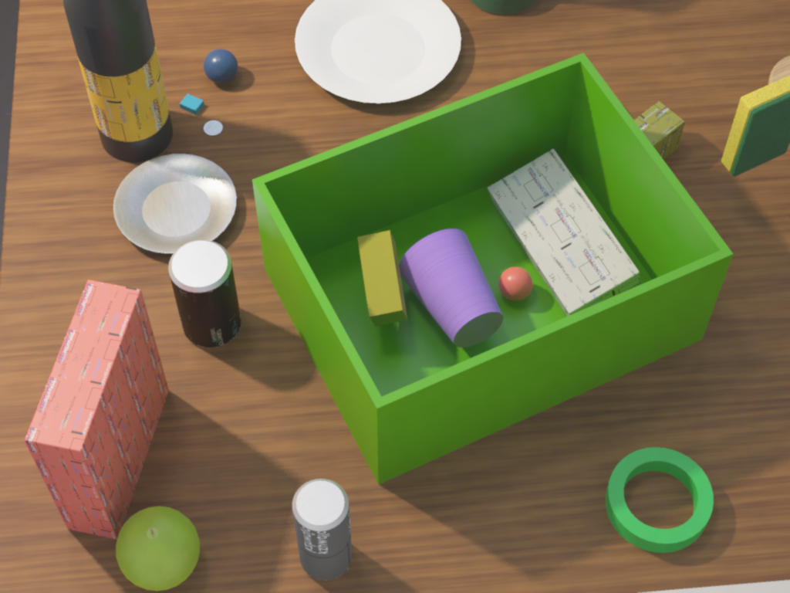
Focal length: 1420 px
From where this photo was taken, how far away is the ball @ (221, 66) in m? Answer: Approx. 1.74 m
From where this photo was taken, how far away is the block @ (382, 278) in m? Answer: Approx. 1.53 m
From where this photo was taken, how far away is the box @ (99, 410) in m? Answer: Approx. 1.31 m
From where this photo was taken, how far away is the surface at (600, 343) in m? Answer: Approx. 1.46 m
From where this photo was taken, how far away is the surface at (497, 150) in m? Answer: Approx. 1.64 m
